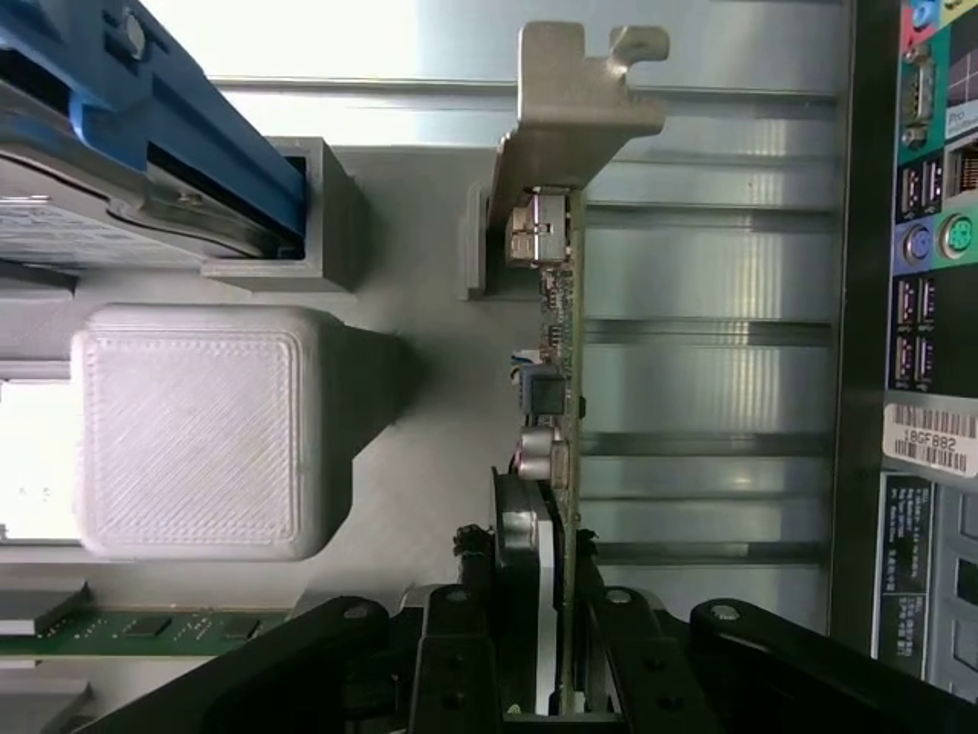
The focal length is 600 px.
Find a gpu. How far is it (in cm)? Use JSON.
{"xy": [561, 381], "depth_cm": 13.6}
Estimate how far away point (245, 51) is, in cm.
20.2
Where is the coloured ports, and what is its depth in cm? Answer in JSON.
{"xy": [923, 236], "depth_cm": 18.0}
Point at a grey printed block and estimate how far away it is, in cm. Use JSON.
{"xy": [185, 442], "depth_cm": 6.3}
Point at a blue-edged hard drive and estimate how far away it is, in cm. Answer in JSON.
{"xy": [92, 213], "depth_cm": 10.6}
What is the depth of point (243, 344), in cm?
6.3
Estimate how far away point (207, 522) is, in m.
0.064
